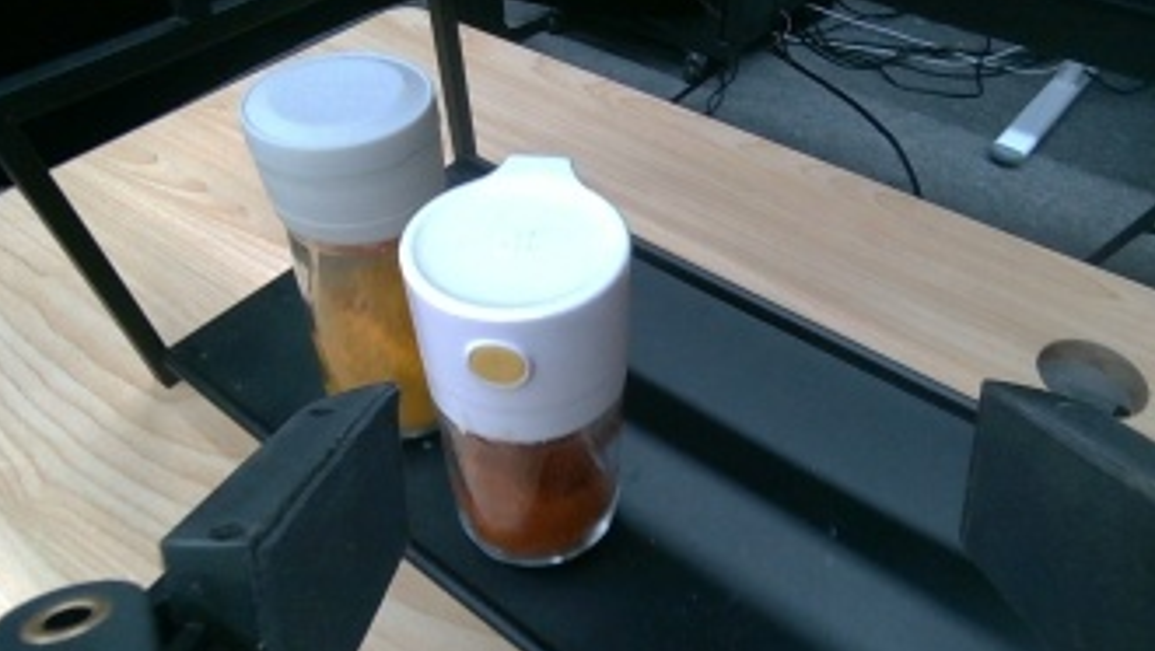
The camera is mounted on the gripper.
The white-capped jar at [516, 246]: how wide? around 52 millimeters
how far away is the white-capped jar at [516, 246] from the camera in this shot around 196 millimeters
